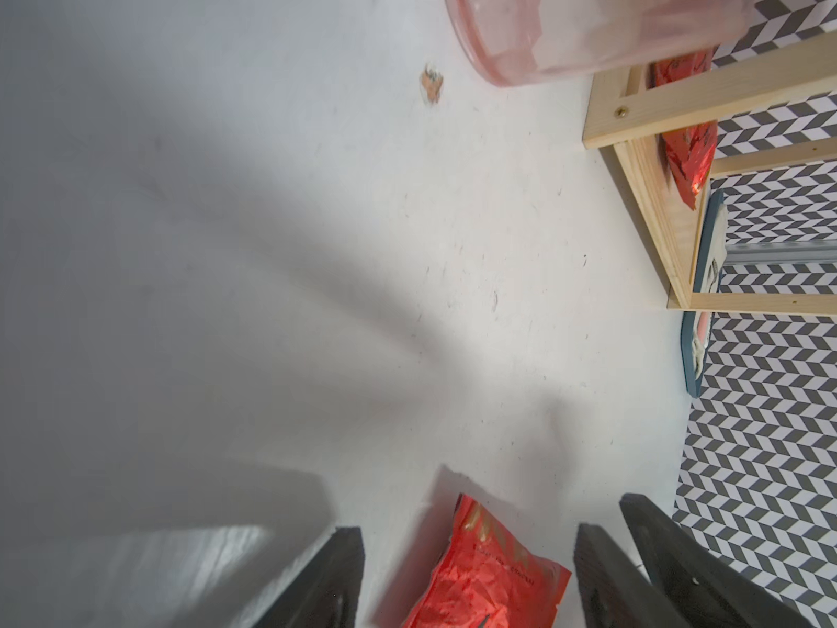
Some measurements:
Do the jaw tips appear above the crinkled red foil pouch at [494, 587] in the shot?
Yes.
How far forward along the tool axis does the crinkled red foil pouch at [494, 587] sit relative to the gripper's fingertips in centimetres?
Approx. 2.4 centimetres.
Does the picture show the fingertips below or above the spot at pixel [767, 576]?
Above.
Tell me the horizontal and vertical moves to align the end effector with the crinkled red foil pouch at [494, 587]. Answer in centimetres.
Right: 1.7 centimetres; down: 6.4 centimetres.
